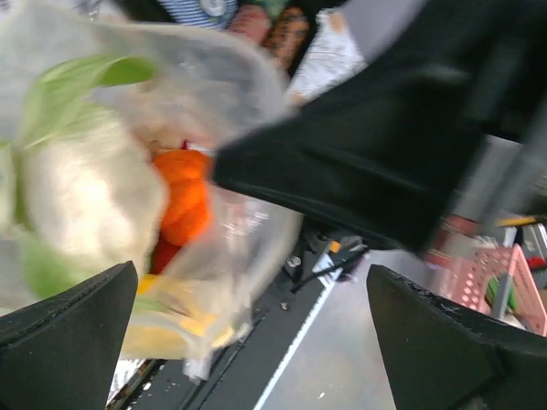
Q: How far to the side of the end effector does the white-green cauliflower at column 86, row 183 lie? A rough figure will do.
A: Left 8 centimeters.
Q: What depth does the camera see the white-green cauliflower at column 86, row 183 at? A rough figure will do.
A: 19 centimeters.
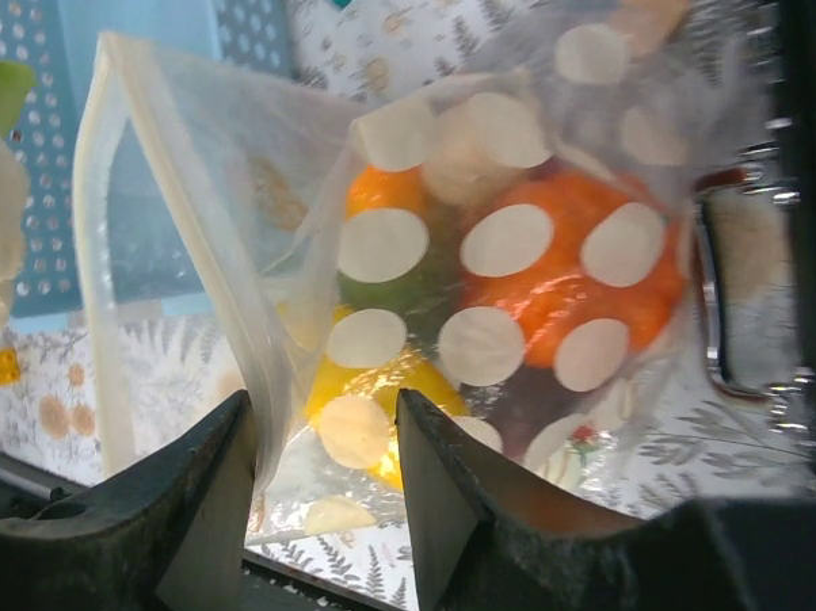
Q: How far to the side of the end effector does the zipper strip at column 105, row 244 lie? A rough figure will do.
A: Left 10 centimeters.
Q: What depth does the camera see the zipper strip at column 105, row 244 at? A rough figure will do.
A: 25 centimeters.
